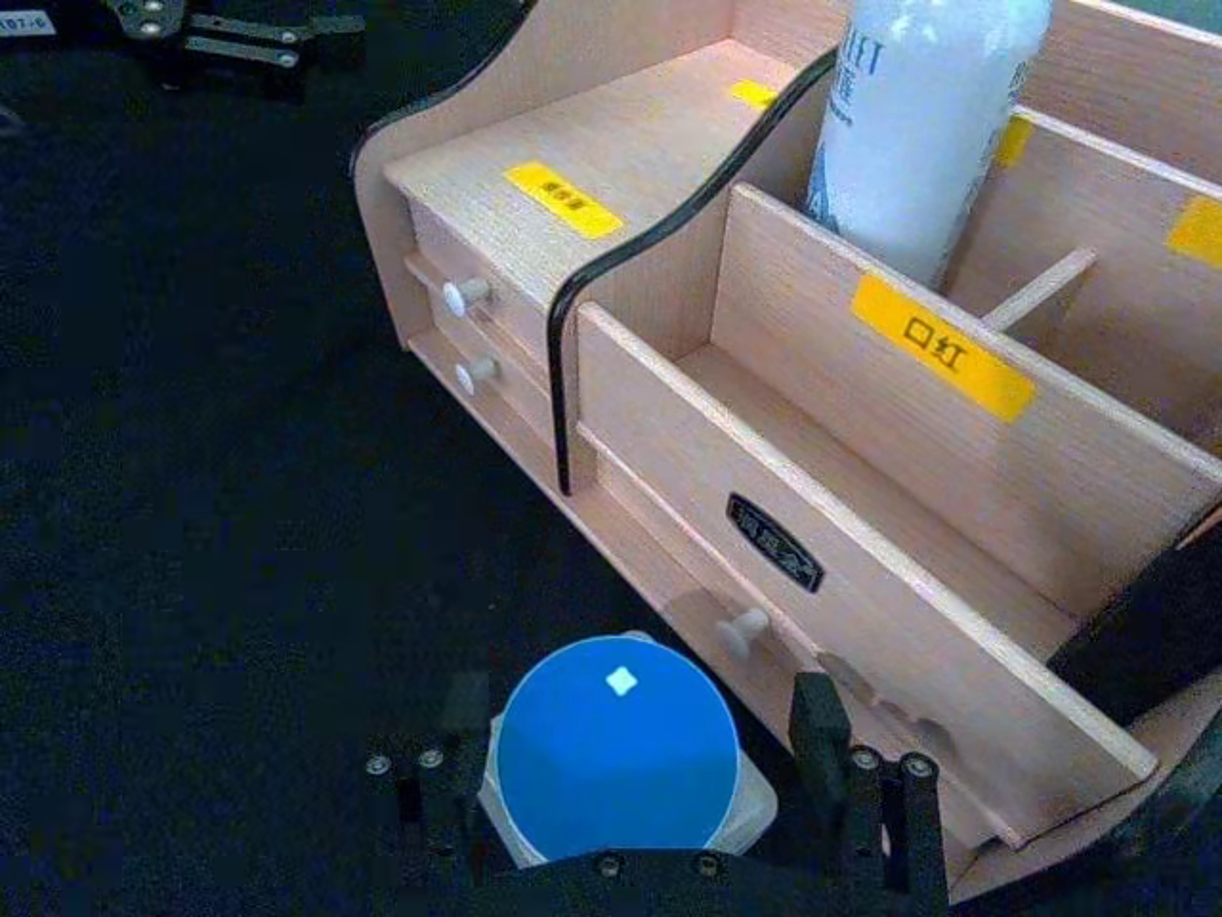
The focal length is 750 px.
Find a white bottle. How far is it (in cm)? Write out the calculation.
Pixel: (930, 71)
Opposite edges: (834, 77), (996, 146)
Apparent span = √((996 - 834)² + (146 - 77)²) = 176 px
True span ≈ 4.3 cm
Distance from the camera = focal length · true span / apparent span = 750 · 4.3 / 176 = 18.3 cm
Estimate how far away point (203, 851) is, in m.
0.20
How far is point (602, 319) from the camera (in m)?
0.20
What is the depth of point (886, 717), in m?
0.18
